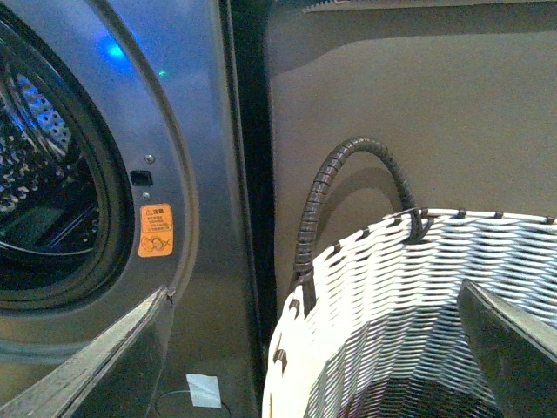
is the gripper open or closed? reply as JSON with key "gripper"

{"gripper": "open"}

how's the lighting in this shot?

dim, with dark shadowy areas

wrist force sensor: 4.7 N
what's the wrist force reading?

4.7 N

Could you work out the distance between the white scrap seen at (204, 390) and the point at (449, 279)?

33 cm

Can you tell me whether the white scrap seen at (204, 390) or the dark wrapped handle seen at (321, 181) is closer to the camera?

The dark wrapped handle

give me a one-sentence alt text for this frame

A white and grey woven basket with a dark looped handle sits beside a front-loading machine with a round door.

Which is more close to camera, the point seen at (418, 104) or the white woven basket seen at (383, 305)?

The point seen at (418, 104)

